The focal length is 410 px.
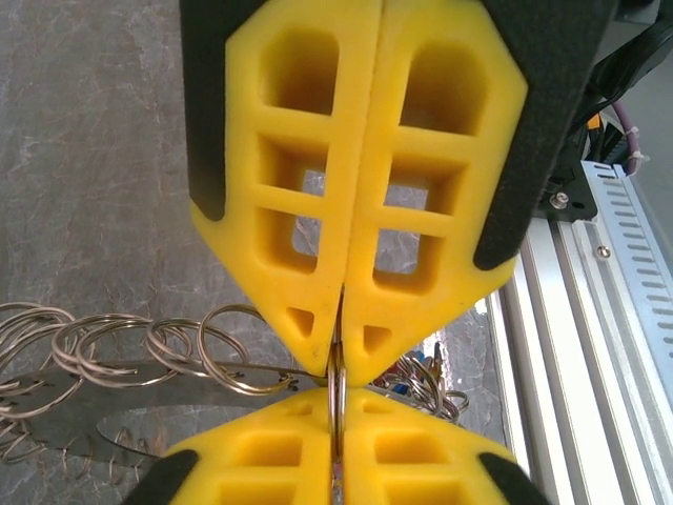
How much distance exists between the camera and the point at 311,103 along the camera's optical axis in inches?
2.68

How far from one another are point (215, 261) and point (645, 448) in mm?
285

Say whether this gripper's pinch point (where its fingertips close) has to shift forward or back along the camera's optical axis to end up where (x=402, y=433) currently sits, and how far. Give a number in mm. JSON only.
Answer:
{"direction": "back", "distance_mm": 22}

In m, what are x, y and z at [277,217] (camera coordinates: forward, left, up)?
(0.069, 0.009, 0.006)

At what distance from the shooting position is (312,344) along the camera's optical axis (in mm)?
71

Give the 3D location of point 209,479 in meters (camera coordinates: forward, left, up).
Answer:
(0.058, 0.017, -0.032)

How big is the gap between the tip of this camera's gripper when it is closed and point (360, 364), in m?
0.027

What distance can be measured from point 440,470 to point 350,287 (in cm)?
3.0

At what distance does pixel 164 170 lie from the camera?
29.9 cm

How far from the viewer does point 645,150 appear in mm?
394

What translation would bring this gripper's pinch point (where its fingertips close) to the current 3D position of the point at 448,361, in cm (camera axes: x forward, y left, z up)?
(16.1, -7.1, -3.2)

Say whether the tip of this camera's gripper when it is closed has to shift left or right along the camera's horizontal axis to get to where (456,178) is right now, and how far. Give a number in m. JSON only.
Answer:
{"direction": "right", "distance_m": 0.017}

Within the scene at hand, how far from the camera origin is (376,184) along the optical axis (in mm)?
58

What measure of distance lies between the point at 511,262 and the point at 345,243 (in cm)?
2.4

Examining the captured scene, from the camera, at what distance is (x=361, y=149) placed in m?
0.056

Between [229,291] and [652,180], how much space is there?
38.4 centimetres

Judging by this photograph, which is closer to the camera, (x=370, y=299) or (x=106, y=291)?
(x=370, y=299)

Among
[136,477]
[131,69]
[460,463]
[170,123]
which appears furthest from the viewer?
[131,69]

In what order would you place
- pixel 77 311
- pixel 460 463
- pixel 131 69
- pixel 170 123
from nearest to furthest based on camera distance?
1. pixel 460 463
2. pixel 77 311
3. pixel 170 123
4. pixel 131 69

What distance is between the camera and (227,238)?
65mm

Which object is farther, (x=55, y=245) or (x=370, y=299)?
(x=55, y=245)

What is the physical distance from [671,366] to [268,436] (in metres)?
0.315

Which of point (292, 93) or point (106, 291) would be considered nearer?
point (292, 93)

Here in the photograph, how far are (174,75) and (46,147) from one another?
0.391ft

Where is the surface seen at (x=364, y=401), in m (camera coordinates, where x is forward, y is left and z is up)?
(0.082, -0.007, -0.029)

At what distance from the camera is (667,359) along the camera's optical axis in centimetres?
27.7

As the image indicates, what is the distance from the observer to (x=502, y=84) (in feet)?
0.165
